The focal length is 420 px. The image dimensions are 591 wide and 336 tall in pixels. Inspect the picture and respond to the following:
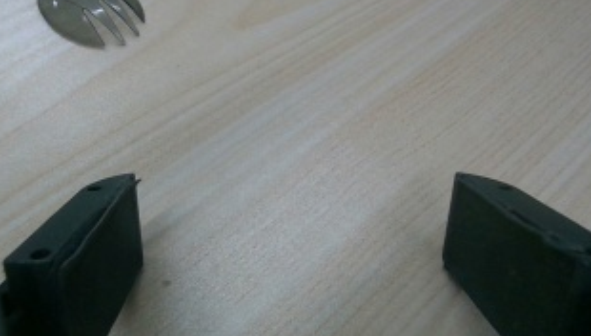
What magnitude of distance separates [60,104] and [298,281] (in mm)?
92

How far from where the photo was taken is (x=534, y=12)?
165 millimetres

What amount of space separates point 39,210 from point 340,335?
0.284 feet

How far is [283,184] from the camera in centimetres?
12.0

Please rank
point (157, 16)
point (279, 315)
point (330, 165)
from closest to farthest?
point (279, 315), point (330, 165), point (157, 16)

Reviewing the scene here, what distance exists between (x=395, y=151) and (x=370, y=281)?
4.1 centimetres

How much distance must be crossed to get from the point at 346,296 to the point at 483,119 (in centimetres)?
7.4

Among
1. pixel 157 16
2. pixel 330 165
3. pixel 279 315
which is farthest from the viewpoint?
pixel 157 16

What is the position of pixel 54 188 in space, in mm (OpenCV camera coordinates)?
(-68, 6, 112)

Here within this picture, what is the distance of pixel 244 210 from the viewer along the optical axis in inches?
4.50

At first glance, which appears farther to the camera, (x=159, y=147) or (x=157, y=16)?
(x=157, y=16)

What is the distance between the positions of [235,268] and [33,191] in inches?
2.42

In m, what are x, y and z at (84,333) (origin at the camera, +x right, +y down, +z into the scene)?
(-0.034, 0.027, 0.064)

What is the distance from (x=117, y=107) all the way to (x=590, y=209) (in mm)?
144

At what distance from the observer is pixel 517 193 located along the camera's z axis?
0.084m

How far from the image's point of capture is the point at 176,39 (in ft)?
0.468

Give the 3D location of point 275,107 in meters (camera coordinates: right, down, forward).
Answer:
(-0.007, -0.019, 0.132)

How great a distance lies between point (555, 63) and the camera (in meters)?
0.152

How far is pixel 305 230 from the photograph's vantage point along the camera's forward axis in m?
0.114

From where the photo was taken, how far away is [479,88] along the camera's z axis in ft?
0.471

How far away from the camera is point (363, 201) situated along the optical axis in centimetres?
11.9

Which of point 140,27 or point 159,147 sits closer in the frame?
point 159,147

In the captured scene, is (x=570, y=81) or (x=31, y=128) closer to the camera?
(x=31, y=128)
